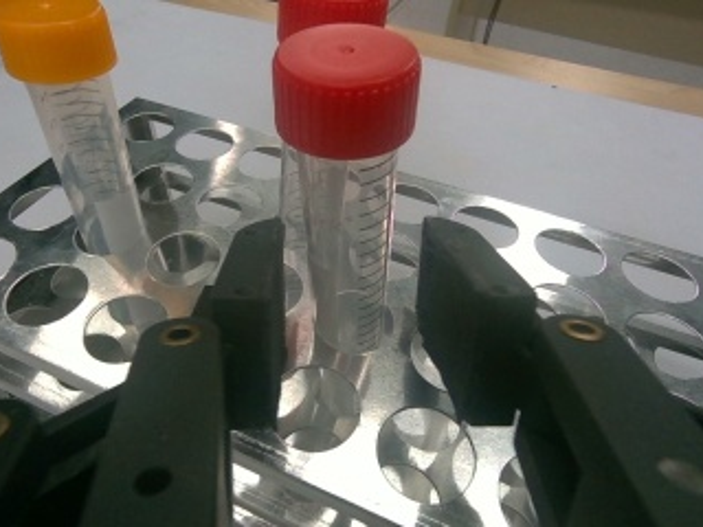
(1) Let me know the depth of the surface at (262, 86).
Solution: about 0.331 metres
(2) Let me know the depth of the orange-capped tube at pixel (77, 143).
Solution: about 0.100 metres
(3) Let me know the depth of the surface at (583, 88).
Solution: about 0.409 metres
(4) Let me know the depth of the surface at (233, 150).
Solution: about 0.154 metres
(5) Let me know the depth of the surface at (91, 341).
Solution: about 0.102 metres
(6) Let me know the depth of the surface at (363, 363).
Solution: about 0.103 metres
(7) Find the distance between the orange-capped tube at pixel (77, 143) and the surface at (343, 438).
Solution: about 0.085 metres
(8) What's the depth of the surface at (343, 438) in this frame?
Solution: about 0.094 metres
